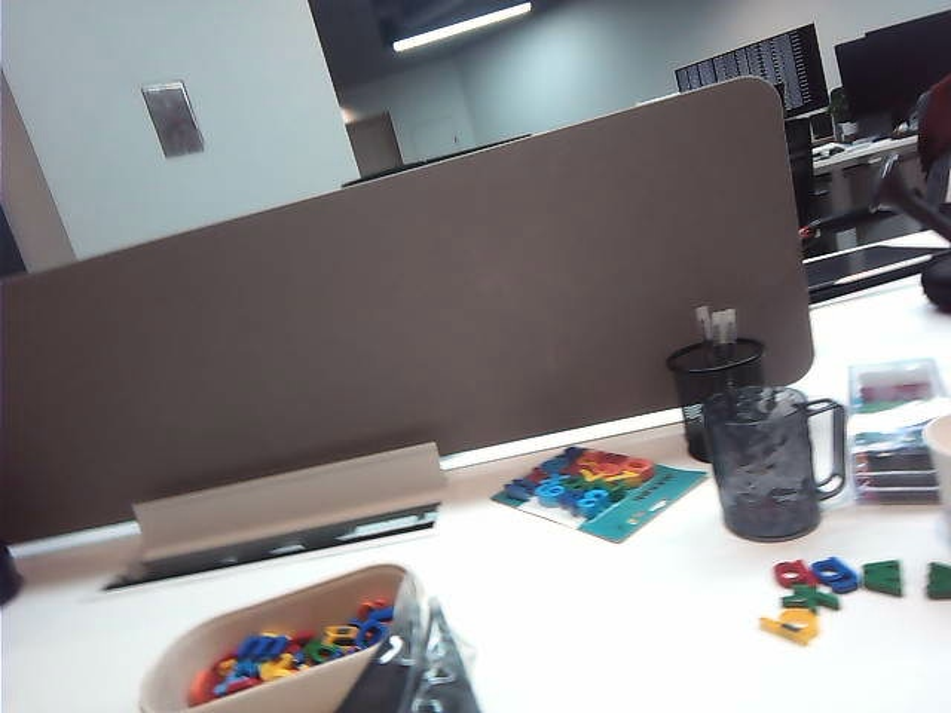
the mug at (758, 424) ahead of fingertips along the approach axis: 13.0 in
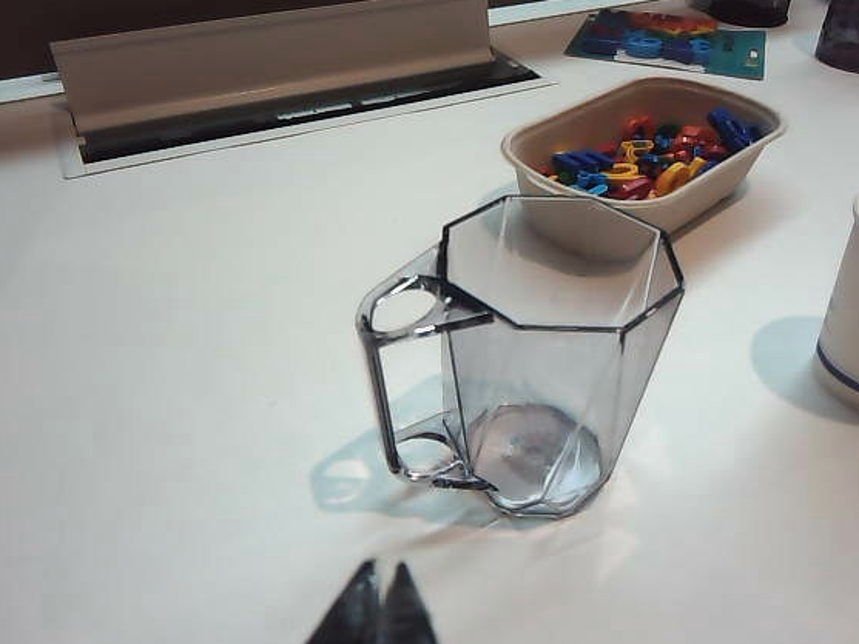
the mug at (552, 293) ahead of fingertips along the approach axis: 7.0 in
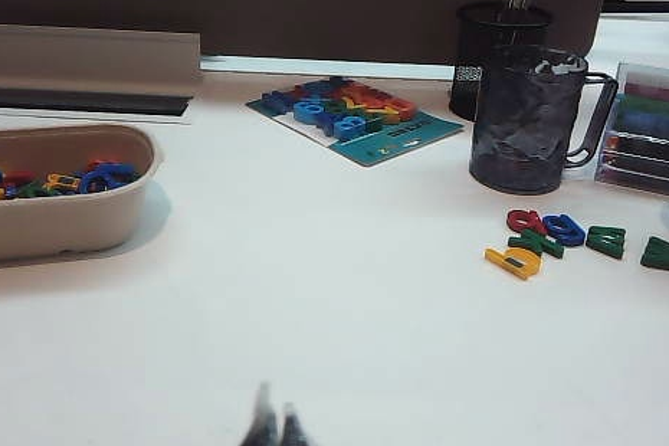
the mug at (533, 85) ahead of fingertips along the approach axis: 14.6 in
